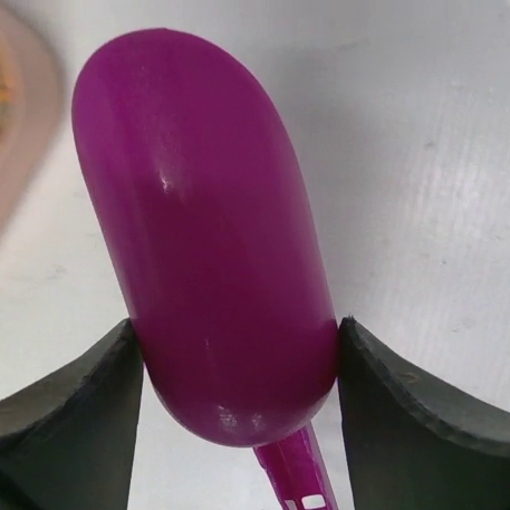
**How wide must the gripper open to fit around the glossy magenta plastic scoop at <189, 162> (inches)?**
2.0 inches.

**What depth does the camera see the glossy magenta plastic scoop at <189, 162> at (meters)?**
0.106 meters.

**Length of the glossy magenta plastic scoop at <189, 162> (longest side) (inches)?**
4.2 inches.

